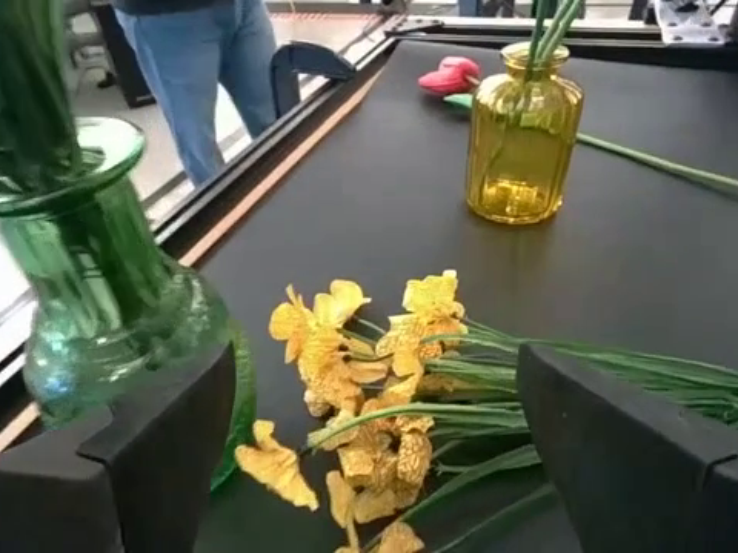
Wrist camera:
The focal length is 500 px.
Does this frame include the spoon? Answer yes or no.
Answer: No.
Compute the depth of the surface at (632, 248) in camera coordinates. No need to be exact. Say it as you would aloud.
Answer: Twelve inches.
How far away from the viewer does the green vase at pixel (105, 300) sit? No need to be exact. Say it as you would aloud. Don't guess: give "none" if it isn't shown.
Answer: Five inches.
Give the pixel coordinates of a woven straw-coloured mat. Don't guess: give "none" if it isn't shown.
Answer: none
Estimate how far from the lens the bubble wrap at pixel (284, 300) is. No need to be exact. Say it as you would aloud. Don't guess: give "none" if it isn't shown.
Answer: none
